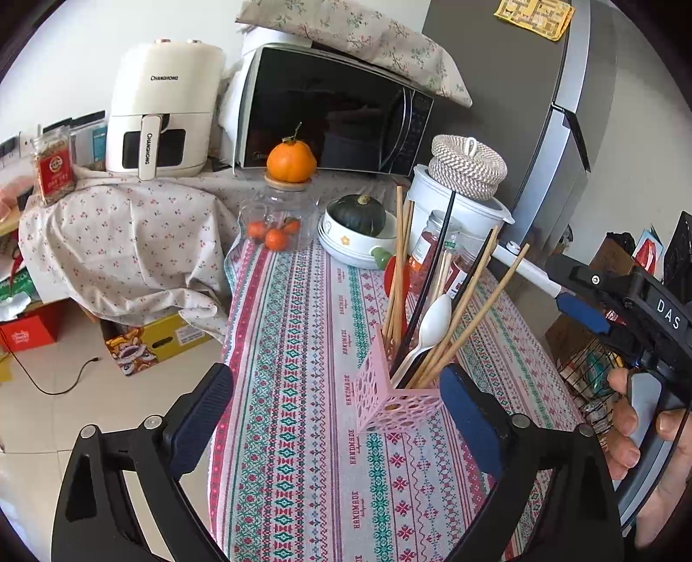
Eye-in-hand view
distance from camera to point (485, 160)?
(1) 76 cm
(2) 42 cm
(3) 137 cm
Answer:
2
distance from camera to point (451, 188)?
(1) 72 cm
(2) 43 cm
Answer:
2
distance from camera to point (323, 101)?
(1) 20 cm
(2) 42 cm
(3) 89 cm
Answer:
2
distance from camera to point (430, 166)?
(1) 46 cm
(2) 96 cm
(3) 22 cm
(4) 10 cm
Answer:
1
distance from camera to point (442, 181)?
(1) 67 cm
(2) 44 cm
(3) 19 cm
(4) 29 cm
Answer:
2
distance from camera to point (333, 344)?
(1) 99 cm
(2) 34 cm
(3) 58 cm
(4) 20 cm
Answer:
2
